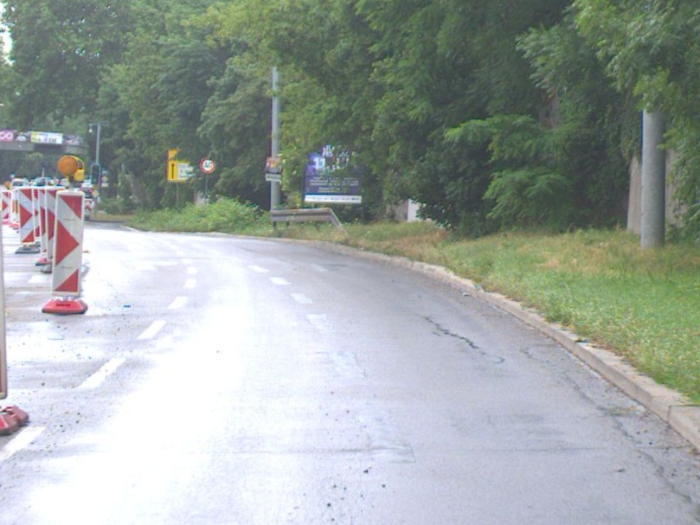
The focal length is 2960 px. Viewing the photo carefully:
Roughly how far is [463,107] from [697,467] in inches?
1622

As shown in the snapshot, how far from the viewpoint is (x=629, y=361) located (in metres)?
22.3

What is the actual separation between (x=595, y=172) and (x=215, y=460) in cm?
3565

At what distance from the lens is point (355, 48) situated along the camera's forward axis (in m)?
66.3

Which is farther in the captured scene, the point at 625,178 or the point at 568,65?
the point at 625,178

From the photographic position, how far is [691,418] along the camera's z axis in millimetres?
16888

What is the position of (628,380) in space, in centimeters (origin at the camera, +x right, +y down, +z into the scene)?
(200, 84, 2124)

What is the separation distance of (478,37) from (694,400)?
35.0m

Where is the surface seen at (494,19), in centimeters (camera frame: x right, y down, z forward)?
(257, -430, 5255)

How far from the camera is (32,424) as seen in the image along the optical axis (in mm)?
16701

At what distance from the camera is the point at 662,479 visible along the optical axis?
46.9 ft

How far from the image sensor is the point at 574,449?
52.0 ft

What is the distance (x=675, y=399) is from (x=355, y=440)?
9.00ft

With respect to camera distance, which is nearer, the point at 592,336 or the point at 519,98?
the point at 592,336

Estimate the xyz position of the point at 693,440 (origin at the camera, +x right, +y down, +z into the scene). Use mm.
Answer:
(1892, 975, 16301)

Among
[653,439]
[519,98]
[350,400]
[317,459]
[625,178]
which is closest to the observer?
[317,459]

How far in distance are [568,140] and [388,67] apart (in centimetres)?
1247

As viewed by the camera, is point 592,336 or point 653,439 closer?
point 653,439

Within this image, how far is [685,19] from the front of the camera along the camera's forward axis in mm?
30103

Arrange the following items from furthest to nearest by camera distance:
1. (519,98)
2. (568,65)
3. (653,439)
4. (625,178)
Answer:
(519,98)
(625,178)
(568,65)
(653,439)

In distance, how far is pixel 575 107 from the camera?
5512 cm

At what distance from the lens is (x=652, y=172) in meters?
49.9

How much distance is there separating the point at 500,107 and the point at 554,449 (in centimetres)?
3983
